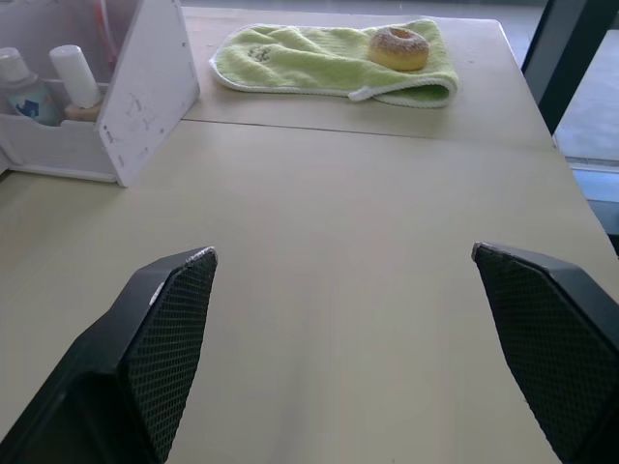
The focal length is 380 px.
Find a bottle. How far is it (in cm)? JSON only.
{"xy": [22, 87], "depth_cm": 32.1}
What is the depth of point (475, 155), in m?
0.399
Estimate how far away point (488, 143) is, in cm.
41.4
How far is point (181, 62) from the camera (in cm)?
43.1
